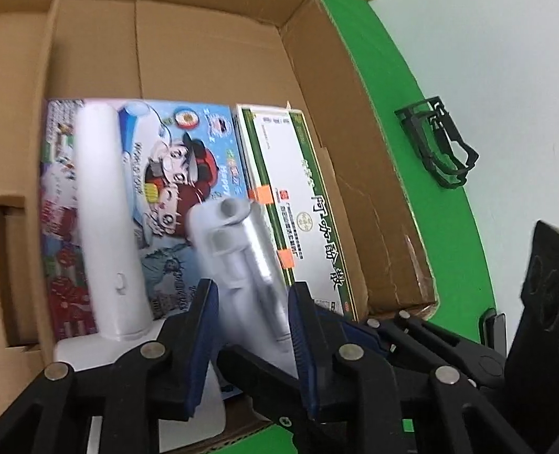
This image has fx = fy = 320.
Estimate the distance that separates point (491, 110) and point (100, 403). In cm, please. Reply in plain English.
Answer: The straight-line distance between point (491, 110) and point (100, 403) is 66.1 cm.
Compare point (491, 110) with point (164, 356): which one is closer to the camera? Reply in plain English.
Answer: Weighing point (491, 110) against point (164, 356) for camera distance, the nearer is point (164, 356).
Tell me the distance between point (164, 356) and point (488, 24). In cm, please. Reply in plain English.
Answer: The estimated distance from point (488, 24) to point (164, 356) is 70.3 cm.
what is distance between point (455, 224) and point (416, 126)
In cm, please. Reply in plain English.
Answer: Point (455, 224) and point (416, 126) are 17.2 cm apart.
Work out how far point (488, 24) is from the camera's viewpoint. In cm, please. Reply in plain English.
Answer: The distance from the camera to point (488, 24) is 43.3 cm.
